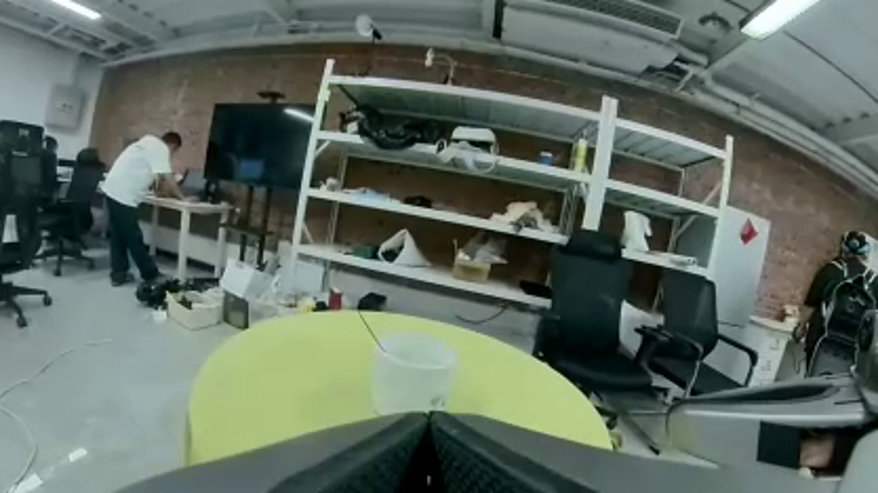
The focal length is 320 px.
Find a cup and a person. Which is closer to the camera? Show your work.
Cup: at (411, 369), depth ≈ 37.8 cm
Person: at (131, 201), depth ≈ 230.7 cm
Depths: 37.8 < 230.7
Closer to the camera: cup
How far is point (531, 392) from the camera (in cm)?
54.6
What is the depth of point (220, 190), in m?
3.319
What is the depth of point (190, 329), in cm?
206.5
